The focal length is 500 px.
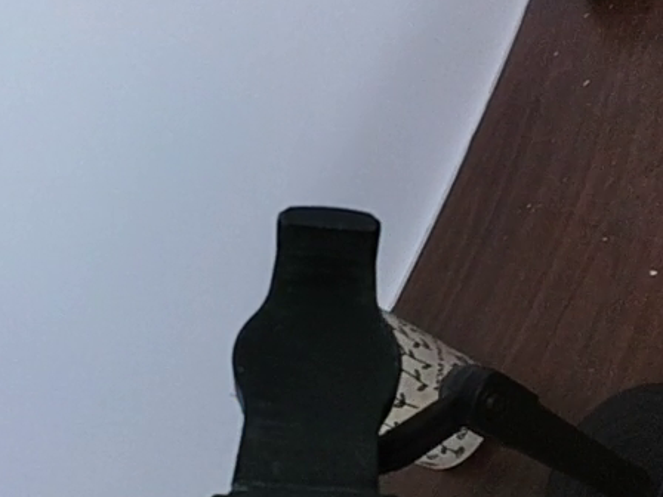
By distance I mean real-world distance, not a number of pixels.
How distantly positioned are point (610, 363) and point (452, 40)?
1.499ft

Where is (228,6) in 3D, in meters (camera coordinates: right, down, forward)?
(-0.108, -0.263, 0.490)

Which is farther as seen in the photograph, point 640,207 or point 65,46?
point 65,46

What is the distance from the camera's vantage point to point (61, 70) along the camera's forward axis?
434mm

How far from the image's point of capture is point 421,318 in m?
0.474

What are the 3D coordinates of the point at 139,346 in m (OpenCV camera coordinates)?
(-0.193, 0.099, 0.471)

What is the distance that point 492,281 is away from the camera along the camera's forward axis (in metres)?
0.409

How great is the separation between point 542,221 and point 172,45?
39.6 centimetres

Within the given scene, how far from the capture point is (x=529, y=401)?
0.138 m

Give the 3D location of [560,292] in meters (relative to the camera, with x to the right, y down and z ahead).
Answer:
(0.166, 0.031, 0.335)

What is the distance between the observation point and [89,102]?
44.6 centimetres

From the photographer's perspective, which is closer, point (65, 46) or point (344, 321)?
point (344, 321)

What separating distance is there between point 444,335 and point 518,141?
0.209 m

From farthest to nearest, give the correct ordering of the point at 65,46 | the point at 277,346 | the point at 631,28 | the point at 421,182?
the point at 421,182
the point at 65,46
the point at 631,28
the point at 277,346

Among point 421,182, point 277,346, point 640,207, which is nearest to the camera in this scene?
point 277,346

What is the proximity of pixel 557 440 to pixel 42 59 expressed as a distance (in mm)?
530

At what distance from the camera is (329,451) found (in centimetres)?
8.3

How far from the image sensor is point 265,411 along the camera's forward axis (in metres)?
0.090

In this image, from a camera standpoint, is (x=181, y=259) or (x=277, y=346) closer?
(x=277, y=346)

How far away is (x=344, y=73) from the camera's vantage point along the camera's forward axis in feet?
1.757

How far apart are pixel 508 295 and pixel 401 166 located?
0.230m

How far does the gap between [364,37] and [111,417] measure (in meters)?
0.504

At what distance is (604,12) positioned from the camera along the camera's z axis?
0.431 metres
